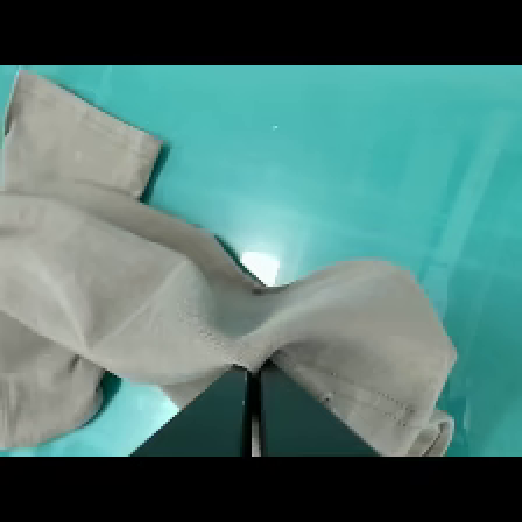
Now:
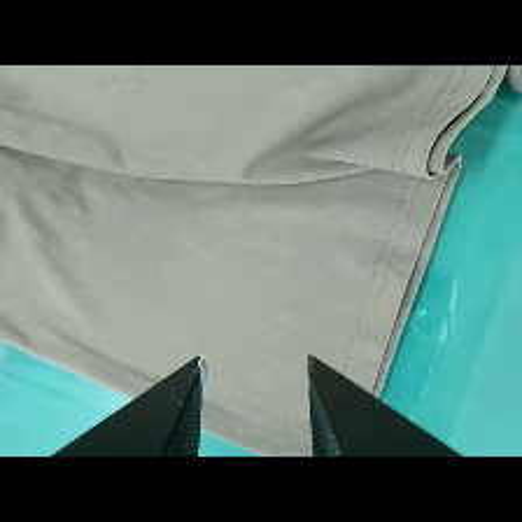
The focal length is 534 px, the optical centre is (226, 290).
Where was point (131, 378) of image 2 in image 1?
hidden
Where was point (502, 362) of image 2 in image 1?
out of view
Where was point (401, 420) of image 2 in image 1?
on the gripper
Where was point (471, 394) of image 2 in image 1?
out of view
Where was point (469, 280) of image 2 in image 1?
out of view
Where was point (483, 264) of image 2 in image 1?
out of view
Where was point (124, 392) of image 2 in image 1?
hidden
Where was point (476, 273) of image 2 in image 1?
out of view
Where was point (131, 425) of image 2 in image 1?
on the gripper
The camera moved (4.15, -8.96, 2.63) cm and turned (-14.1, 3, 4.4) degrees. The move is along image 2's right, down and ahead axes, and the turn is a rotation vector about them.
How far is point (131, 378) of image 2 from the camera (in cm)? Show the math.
Same point in image 1: hidden, so can't triangulate
Depth by eye ≈ 41.9 cm
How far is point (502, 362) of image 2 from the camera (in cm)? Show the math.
Same point in image 1: out of view, so can't triangulate
Depth by eye ≈ 33.2 cm
